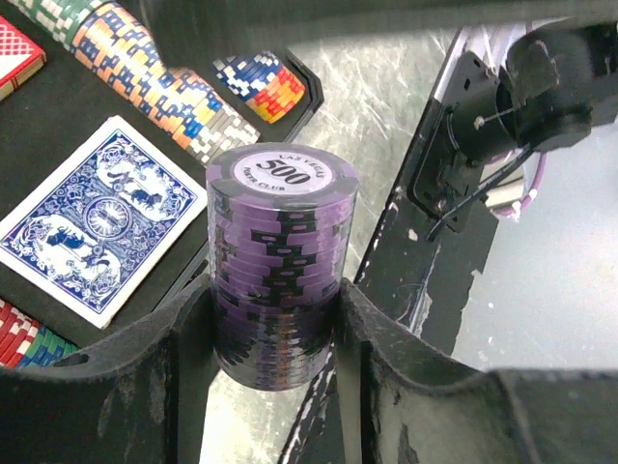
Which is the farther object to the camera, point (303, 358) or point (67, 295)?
point (67, 295)

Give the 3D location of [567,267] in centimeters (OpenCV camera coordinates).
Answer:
(29.7, 4.0, 48.6)

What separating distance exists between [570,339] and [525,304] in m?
0.08

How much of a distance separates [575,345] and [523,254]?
122 millimetres

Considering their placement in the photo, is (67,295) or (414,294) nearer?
(67,295)

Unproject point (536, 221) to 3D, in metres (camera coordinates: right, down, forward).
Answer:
(0.253, -0.011, 0.471)

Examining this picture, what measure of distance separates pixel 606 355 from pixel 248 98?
0.51 metres

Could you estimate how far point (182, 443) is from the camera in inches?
3.91

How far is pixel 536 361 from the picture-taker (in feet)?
1.41

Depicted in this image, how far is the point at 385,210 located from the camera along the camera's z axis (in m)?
0.37

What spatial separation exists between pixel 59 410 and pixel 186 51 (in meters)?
0.05

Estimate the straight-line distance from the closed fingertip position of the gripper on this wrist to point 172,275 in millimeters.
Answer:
95

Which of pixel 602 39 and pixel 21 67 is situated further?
pixel 602 39

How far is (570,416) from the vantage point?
0.106 feet

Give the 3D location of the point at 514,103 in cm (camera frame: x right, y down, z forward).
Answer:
(16.2, -10.1, 33.5)

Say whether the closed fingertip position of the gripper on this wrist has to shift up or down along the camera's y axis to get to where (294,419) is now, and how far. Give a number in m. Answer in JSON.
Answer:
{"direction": "down", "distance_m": 0.115}

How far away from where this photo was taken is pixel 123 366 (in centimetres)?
6.9

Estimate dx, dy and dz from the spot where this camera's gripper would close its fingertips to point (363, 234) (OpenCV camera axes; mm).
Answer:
(57, -16, 203)

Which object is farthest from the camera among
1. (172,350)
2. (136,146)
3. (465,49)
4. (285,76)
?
(465,49)

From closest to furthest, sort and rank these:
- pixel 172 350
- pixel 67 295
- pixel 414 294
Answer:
pixel 172 350, pixel 67 295, pixel 414 294

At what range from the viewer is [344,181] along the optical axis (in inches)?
4.21

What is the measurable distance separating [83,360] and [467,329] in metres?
0.37

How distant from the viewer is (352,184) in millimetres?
107

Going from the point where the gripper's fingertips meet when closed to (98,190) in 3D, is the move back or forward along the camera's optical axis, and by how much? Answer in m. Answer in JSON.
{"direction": "forward", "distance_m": 0.056}

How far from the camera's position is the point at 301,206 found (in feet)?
0.31

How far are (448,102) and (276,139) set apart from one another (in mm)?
237

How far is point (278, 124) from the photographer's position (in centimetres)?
26.9
